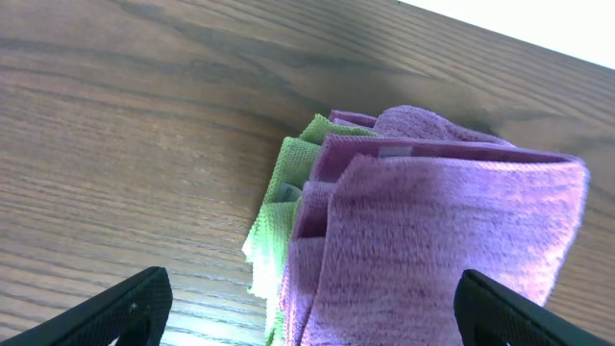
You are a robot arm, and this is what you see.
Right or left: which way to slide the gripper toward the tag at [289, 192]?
Left
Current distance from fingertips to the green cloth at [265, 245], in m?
0.088 metres
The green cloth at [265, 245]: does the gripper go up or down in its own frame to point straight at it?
Down
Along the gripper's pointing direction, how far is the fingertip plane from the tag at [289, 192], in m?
0.087 metres
